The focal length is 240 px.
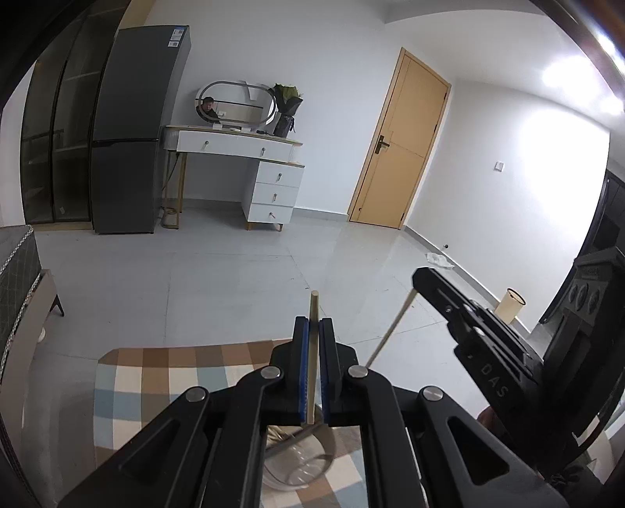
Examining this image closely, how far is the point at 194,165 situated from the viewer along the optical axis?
1671 millimetres

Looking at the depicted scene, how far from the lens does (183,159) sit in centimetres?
144.6

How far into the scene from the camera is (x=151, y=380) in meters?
0.35

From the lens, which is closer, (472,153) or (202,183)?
(202,183)

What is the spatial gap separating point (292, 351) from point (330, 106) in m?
2.23

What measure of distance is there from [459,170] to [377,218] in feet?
3.88

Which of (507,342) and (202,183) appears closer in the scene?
(507,342)

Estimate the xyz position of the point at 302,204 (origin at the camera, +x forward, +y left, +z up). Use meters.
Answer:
(2.299, 0.091, 0.600)

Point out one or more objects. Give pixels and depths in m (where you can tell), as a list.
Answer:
- wooden chopstick (313,352)
- dark fridge (133,128): 0.914 m
- small bin (510,307): 1.546 m
- wooden door (402,152): 2.343 m
- white holder (301,465): 0.243 m
- checked tablecloth (156,375): 0.368 m

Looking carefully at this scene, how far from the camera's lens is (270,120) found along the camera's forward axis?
163.2 cm

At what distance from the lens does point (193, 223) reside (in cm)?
162.6

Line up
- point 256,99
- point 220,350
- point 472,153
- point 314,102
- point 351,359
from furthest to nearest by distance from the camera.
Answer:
point 472,153 > point 314,102 > point 256,99 > point 220,350 > point 351,359

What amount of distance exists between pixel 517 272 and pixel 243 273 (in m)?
2.39

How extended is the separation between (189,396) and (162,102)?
1.50 meters

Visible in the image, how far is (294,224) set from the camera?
83.42 inches

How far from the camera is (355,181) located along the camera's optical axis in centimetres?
236.5

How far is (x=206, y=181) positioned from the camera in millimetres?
1796

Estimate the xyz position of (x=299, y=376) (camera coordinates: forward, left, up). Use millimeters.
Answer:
(78, 4, -38)
